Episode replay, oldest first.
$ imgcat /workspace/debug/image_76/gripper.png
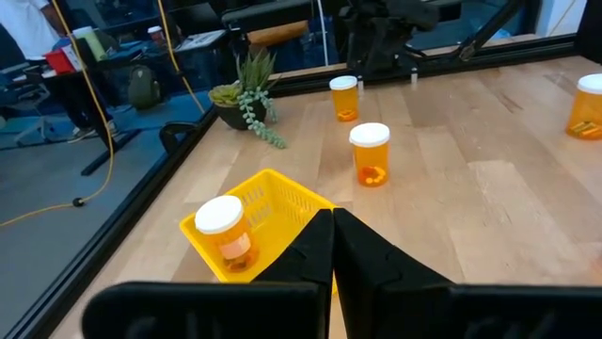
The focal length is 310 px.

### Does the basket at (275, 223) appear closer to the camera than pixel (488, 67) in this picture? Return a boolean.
true

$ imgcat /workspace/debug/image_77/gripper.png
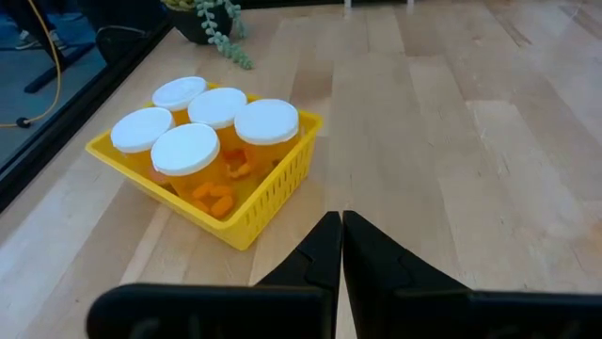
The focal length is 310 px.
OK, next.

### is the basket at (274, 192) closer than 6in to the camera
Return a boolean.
false

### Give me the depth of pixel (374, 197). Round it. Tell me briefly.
Pixel (374, 197) sits about 10in away.

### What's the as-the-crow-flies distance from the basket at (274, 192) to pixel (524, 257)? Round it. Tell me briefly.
It comes to 7in.

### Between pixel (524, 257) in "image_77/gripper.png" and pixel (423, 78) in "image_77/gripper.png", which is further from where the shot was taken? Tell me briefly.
My answer is pixel (423, 78) in "image_77/gripper.png".

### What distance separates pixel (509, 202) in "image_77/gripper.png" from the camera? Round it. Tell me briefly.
Approximately 9in.

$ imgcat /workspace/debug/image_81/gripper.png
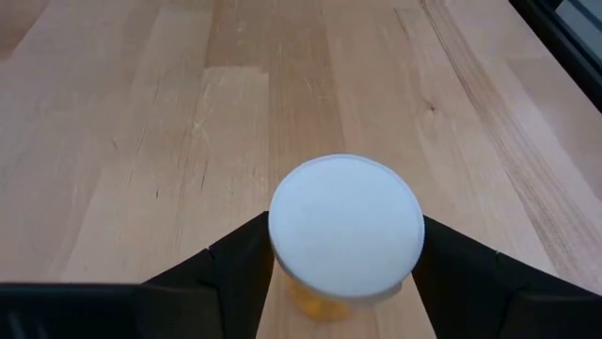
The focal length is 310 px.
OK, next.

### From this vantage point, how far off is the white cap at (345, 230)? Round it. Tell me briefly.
It's roughly 3in from the lens.

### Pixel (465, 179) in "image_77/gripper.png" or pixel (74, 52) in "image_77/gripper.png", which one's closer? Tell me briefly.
It's pixel (465, 179) in "image_77/gripper.png".

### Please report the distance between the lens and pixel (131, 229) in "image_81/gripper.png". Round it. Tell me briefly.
About 6in.

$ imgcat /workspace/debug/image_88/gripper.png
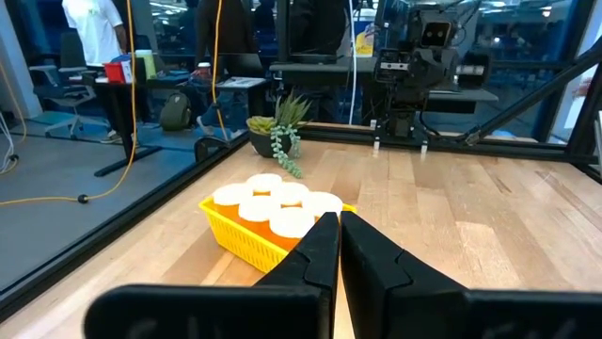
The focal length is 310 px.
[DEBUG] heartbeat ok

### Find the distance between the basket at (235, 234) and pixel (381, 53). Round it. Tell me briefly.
15in

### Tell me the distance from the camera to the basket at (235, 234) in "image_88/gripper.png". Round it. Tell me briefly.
The basket at (235, 234) in "image_88/gripper.png" sits about 13in away.

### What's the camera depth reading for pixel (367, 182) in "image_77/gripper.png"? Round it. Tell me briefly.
Pixel (367, 182) in "image_77/gripper.png" sits about 10in away.

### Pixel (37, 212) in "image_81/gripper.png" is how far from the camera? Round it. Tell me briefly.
Roughly 6in from the viewpoint.

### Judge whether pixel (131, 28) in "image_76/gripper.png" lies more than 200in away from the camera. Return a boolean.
false

